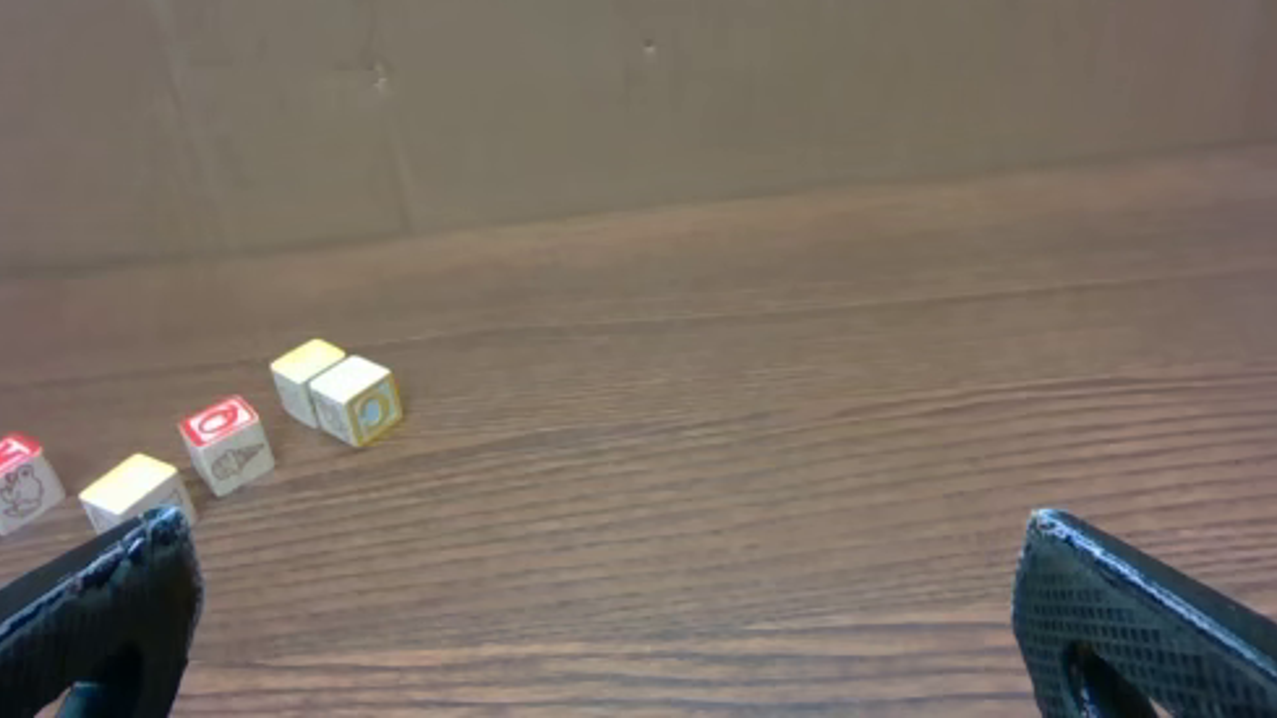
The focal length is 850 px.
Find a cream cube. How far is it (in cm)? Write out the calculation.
Location: (356, 392)
Edge pixels: (319, 423), (393, 379)
Size in pixels = sqrt((393 - 319)**2 + (423 - 379)**2) = 86 px
True size ~ 4.3 cm
Depth = focal length * true size / size in pixels = 850 * 4.3 / 86 = 42.5 cm
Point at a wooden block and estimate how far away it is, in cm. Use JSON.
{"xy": [9, 471], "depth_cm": 38.8}
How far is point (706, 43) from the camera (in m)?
0.586
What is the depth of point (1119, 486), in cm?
33.3
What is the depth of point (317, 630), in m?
0.320
